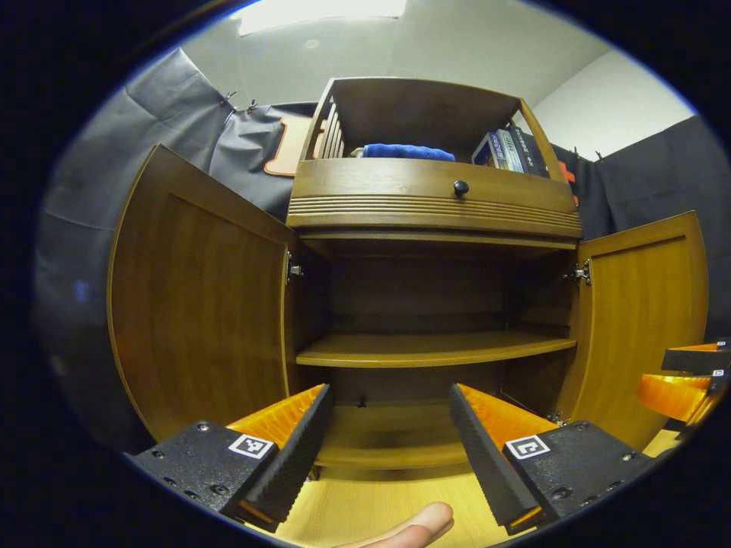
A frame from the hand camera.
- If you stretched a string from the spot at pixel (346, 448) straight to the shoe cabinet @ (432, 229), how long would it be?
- 557 mm
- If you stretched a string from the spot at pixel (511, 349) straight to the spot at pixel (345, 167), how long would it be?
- 439 mm
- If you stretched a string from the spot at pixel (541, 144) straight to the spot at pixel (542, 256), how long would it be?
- 321 mm
